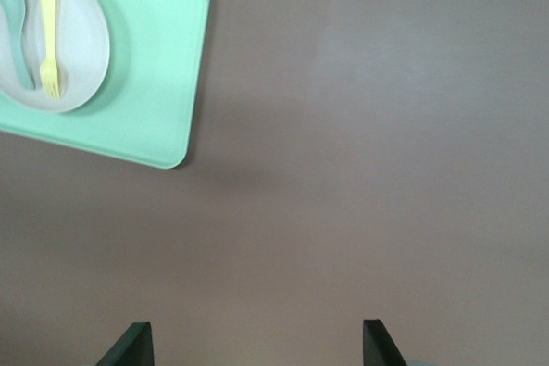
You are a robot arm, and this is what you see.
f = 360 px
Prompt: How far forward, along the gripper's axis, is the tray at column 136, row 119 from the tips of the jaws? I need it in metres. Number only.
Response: 0.376

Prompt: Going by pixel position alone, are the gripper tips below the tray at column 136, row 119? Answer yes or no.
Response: Yes.

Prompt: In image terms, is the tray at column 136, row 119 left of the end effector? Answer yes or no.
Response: Yes.

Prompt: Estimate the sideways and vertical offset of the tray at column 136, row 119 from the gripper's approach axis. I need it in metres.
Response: 0.198 to the left, 0.127 up

